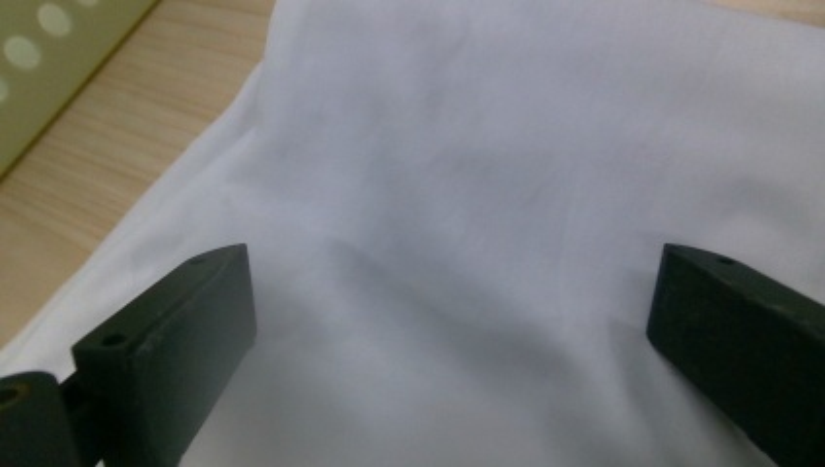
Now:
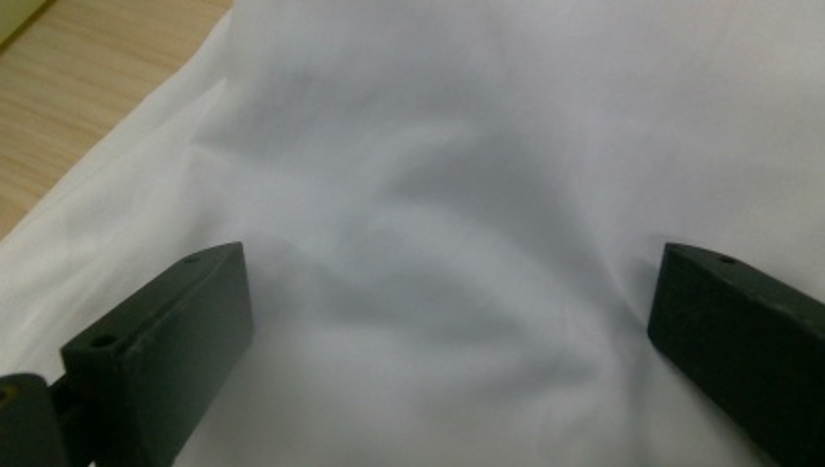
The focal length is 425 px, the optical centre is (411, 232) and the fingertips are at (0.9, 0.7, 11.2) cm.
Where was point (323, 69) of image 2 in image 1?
[335, 109]
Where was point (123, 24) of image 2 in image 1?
[166, 80]
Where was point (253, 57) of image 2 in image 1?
[276, 104]
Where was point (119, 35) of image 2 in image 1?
[163, 91]
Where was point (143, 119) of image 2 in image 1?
[187, 166]
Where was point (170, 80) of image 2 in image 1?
[208, 130]
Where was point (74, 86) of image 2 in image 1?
[125, 138]
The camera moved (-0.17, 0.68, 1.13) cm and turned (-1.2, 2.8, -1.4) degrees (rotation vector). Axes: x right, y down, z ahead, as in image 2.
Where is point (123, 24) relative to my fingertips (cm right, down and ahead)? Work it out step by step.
In image 1: (166, 80)
Lens distortion: small
Without the rotation = (166, 80) rotated by (1.2, -2.8, 1.4) degrees = (139, 59)
Disparity in y = 59 - 24 = 35 px
Pixels from centre = 59 - 232 = -173 px
Depth = (focal length * move down - pixels from centre * move ahead) / disparity = (425 * 0.68 - (-173) * 1.13) / 35 = (289 - (-195.49)) / 35 = 484.49 / 35 = 13.8 cm
Right of the camera ~ -9.5 cm
Down from the camera ~ -6.9 cm
Offset = (right, down, depth) - fingertips = (-9.5, -6.9, 13.8) - (0.9, 0.7, 11.2) = (-10.4, -7.6, 2.6) cm
Between the fingers? no
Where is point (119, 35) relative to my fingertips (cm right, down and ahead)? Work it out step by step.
In image 1: (163, 91)
Lens distortion: small
Without the rotation = (163, 91) rotated by (1.2, -2.8, 1.4) degrees = (136, 70)
Disparity in y = 70 - 35 = 35 px
Pixels from centre = 70 - 232 = -162 px
Depth = (focal length * move down - pixels from centre * move ahead) / disparity = (425 * 0.68 - (-162) * 1.13) / 35 = (289 - (-183.06)) / 35 = 472.06 / 35 = 13.5 cm
Right of the camera = (x - centre x) * depth / focal length = (119 - 411) * 13.5 / 425 = -9.3 cm
Down from the camera = (y - centre y) * depth / focal length = (35 - 232) * 13.5 / 425 = -6.3 cm
Offset = (right, down, depth) - fingertips = (-9.3, -6.3, 13.5) - (0.9, 0.7, 11.2) = (-10.2, -7.0, 2.3) cm
Between the fingers? no
